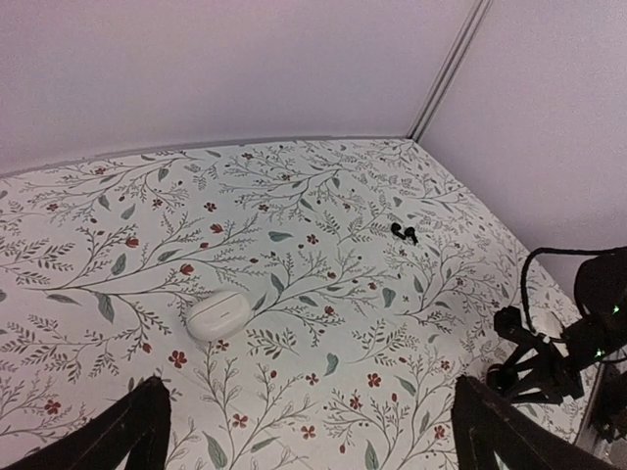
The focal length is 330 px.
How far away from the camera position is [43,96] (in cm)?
32.5

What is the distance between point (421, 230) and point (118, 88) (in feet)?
1.728

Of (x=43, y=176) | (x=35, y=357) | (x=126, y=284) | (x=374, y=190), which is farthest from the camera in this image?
(x=374, y=190)

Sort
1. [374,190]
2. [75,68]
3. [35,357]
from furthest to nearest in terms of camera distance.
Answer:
1. [374,190]
2. [75,68]
3. [35,357]

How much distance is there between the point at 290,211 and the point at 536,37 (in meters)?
0.684

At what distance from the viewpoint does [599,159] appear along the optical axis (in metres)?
0.510

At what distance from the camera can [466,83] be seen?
2.398 ft

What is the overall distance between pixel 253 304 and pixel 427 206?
40.5 cm

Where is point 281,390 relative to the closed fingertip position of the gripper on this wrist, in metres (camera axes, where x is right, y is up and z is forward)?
(-0.027, -0.096, 0.192)

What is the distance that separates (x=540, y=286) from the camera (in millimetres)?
555

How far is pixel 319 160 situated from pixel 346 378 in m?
0.397

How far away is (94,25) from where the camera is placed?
0.308 meters

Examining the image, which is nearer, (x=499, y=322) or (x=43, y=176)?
(x=499, y=322)

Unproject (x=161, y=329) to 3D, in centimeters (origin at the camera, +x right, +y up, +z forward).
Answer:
(-14.3, -9.4, 28.8)

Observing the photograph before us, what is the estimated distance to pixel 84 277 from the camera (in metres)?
0.292

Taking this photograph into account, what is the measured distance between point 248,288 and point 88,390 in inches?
7.77

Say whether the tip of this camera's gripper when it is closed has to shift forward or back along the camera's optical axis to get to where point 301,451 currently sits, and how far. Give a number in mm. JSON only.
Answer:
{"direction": "forward", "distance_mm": 154}

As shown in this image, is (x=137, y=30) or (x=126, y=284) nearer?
(x=126, y=284)

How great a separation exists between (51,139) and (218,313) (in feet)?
1.202

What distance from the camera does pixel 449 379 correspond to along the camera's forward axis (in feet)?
1.138

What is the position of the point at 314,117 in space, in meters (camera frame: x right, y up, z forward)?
(0.009, 0.230, 0.650)

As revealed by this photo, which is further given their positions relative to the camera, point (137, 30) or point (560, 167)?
point (560, 167)

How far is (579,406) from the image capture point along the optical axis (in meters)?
0.362

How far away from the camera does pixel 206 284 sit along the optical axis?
1.121 ft

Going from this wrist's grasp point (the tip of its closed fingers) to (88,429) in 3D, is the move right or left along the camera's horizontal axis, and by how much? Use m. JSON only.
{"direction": "left", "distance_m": 0.054}

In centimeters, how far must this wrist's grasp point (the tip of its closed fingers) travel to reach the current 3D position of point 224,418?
20.5

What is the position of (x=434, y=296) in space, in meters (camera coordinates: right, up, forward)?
(0.174, -0.092, 0.441)
